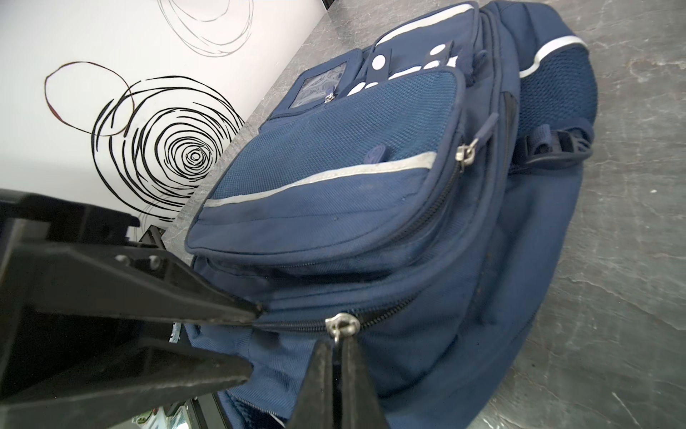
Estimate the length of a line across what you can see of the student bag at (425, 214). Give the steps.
Actual span ≈ 26.3 cm
Opposite edges: (196, 214), (572, 214)
Span in the image = 572 − 196 = 376 px
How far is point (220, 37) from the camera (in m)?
0.547
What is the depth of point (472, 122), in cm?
13.8
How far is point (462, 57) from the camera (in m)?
0.194
